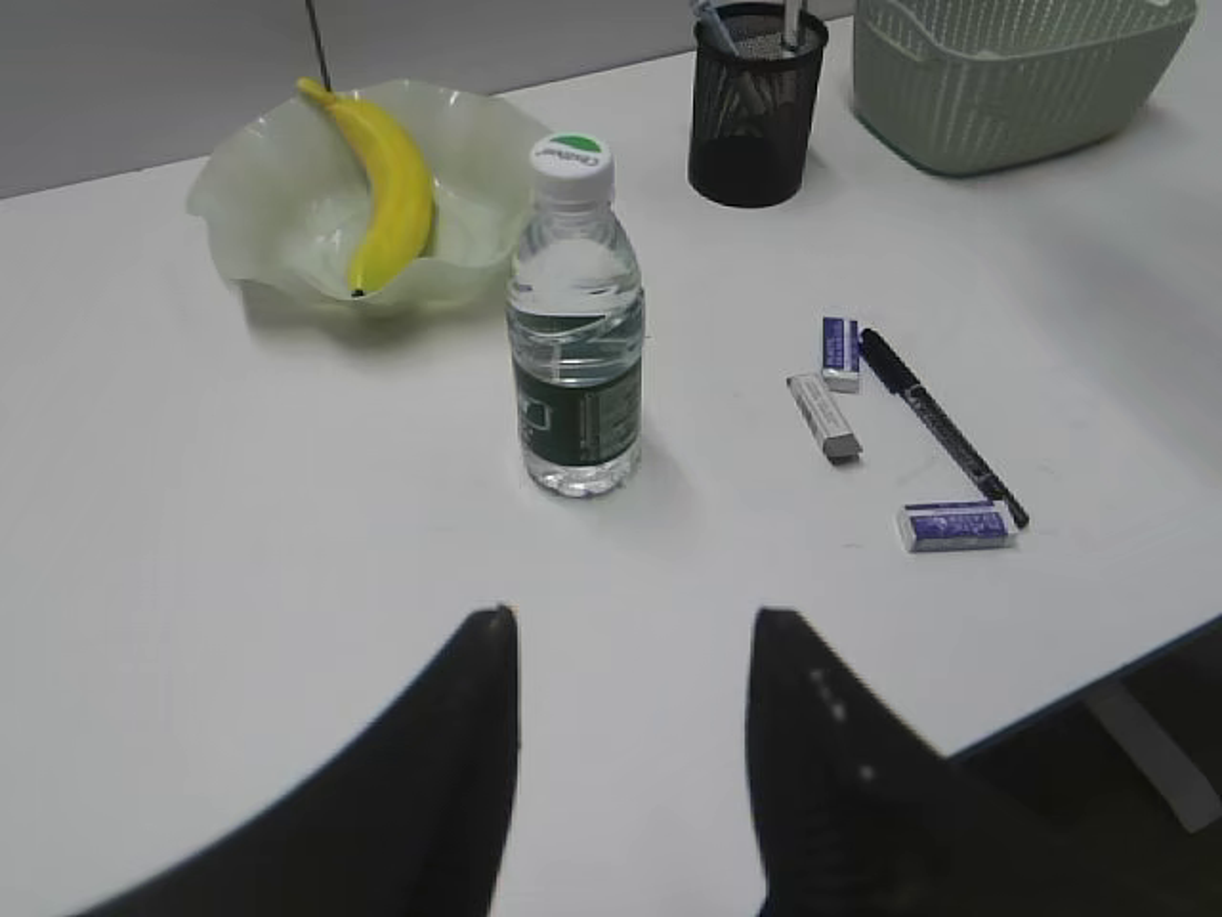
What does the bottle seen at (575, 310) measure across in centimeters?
5.5 centimeters.

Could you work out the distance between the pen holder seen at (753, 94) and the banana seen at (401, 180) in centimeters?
21.9 centimeters.

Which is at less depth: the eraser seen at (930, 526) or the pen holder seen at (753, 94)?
The eraser.

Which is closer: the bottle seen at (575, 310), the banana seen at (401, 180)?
The bottle.

